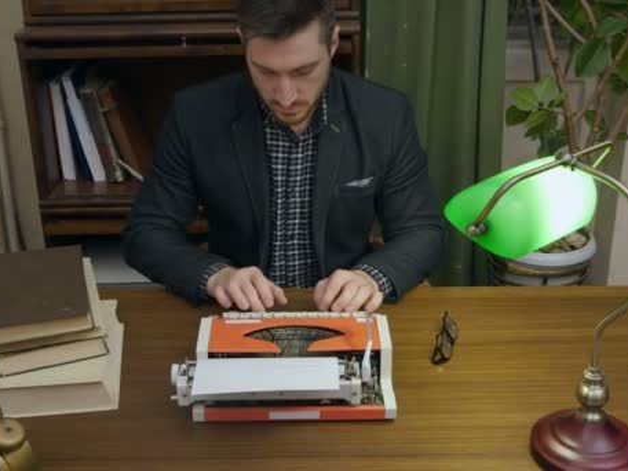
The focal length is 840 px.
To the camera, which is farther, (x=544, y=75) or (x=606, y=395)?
(x=544, y=75)

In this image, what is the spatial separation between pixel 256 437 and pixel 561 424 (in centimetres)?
38

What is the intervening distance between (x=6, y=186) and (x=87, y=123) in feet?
1.59

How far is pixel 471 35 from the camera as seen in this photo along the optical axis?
2295mm

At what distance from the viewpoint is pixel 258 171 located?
5.52ft

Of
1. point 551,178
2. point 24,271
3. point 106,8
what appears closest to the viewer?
point 551,178

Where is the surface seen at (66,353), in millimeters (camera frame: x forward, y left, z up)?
(1135, 337, -160)

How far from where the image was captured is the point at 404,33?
7.60ft

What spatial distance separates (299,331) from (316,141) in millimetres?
580

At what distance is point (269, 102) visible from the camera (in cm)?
153

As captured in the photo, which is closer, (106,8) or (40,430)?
(40,430)

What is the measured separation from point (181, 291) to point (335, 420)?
43 cm

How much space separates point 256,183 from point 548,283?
3.42 feet

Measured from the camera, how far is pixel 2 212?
2.63 metres

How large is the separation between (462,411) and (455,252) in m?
1.46

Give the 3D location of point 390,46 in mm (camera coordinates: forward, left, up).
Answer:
(2339, -213, 527)

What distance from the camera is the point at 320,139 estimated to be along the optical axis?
1.67m

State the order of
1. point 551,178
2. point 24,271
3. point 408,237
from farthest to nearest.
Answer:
1. point 408,237
2. point 24,271
3. point 551,178

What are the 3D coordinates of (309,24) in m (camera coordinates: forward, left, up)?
(1.43, 0.01, 0.36)

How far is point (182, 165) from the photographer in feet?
5.61

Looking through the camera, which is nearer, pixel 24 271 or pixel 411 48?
pixel 24 271

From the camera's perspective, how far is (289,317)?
1249 mm

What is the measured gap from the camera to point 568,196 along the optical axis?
37.9 inches
